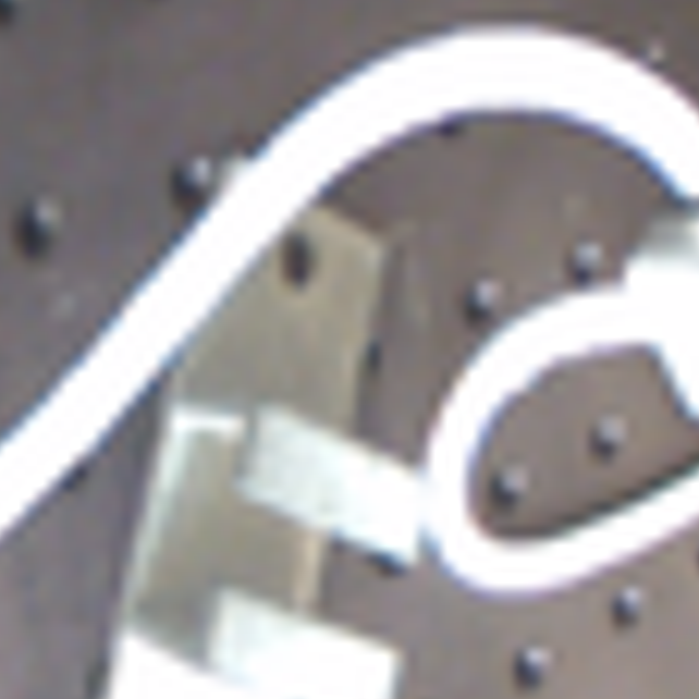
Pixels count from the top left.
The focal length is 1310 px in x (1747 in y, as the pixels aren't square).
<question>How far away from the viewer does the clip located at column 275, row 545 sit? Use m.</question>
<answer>about 0.190 metres</answer>
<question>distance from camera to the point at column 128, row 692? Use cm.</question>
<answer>about 17.9 centimetres</answer>
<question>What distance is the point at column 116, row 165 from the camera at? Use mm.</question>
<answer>about 181 millimetres</answer>
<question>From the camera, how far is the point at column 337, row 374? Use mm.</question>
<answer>about 198 millimetres</answer>
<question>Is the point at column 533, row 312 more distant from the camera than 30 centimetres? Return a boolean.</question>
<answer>false</answer>
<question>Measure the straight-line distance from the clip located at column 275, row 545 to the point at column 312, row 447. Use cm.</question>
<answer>about 2.7 centimetres</answer>
